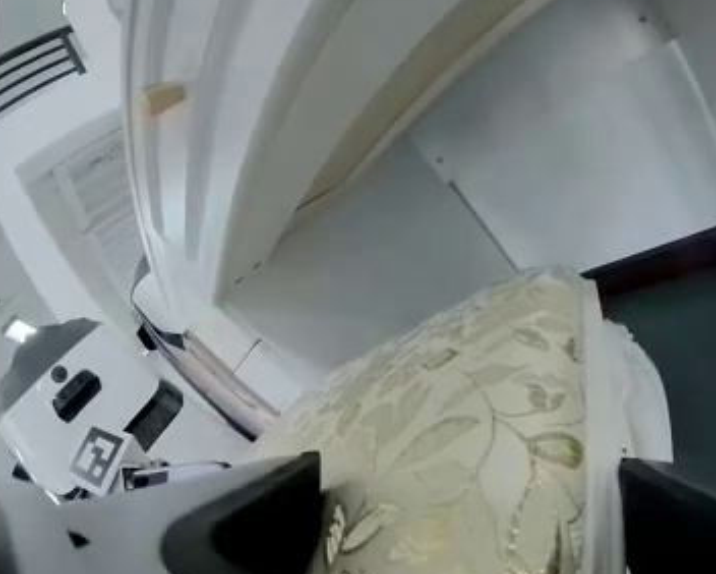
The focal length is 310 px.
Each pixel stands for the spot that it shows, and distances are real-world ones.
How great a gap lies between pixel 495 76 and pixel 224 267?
59.0 cm

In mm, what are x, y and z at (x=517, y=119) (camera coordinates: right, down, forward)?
(305, -361, 537)

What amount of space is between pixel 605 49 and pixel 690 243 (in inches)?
17.87

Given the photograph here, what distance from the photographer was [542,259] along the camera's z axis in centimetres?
68.6

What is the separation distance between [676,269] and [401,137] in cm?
73.6

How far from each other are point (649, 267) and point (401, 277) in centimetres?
58.8

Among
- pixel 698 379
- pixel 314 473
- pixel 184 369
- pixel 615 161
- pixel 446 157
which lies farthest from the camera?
pixel 184 369

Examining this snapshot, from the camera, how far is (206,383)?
118.9 cm

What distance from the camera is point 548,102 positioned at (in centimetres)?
47.9

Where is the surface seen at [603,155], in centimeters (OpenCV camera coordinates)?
(46.7, -28.5, 46.1)

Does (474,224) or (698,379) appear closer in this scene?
(698,379)

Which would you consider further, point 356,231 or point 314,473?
point 356,231

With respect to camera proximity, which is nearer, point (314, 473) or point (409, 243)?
point (314, 473)

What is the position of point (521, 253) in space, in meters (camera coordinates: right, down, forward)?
(0.418, -0.096, 0.718)

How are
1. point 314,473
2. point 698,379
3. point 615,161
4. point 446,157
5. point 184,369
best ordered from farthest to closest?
point 184,369
point 446,157
point 615,161
point 698,379
point 314,473

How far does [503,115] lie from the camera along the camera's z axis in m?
0.552

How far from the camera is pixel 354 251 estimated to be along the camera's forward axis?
1.810ft

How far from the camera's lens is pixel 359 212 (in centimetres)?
57.9

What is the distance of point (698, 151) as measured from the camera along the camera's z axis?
319 mm

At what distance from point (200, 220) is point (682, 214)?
0.813m

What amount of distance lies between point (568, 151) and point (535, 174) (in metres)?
0.089

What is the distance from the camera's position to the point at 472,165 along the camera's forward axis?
668 mm

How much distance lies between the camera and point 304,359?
459mm
